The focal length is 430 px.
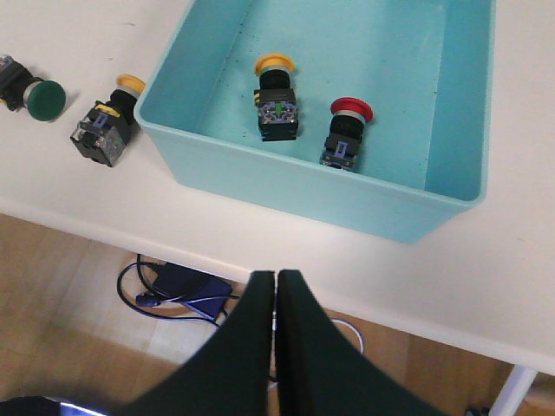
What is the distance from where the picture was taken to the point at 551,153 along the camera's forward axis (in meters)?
0.413

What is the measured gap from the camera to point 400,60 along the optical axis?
0.448 meters

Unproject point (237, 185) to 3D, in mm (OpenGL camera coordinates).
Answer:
(-30, 10, -344)

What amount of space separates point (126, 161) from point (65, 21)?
0.663 feet

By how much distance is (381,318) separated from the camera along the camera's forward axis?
341mm

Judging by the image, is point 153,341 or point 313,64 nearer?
point 313,64

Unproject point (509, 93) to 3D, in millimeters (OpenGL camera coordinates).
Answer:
(240, 107, -441)

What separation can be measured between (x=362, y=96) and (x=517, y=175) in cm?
16.1

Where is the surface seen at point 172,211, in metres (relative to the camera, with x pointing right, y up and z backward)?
(-0.089, -0.011, -0.370)

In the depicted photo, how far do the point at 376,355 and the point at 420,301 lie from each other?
2.679 feet

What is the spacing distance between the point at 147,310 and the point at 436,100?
2.883 feet

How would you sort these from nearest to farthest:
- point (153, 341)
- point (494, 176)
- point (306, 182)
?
point (306, 182)
point (494, 176)
point (153, 341)

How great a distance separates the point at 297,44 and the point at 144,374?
2.823 feet

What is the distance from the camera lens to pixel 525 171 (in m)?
0.403

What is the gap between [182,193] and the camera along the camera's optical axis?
37.8cm

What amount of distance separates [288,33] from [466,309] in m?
0.322

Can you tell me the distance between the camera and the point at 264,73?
39.9cm

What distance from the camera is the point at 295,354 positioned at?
7.6 cm

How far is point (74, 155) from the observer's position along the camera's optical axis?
390 mm

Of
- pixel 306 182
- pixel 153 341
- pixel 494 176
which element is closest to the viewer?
pixel 306 182

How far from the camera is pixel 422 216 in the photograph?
302 mm

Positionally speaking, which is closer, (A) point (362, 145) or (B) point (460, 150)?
(B) point (460, 150)

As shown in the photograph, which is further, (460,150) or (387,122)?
(387,122)
